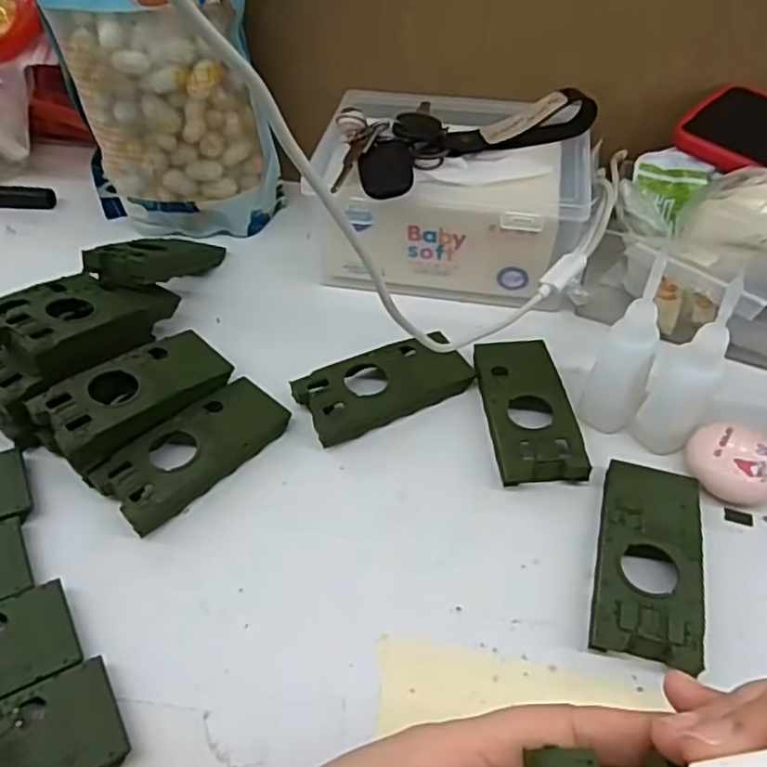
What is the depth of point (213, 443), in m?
0.358
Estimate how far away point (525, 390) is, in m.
0.374
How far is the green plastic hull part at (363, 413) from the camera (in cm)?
39.8
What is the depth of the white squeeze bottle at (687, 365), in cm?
33.8
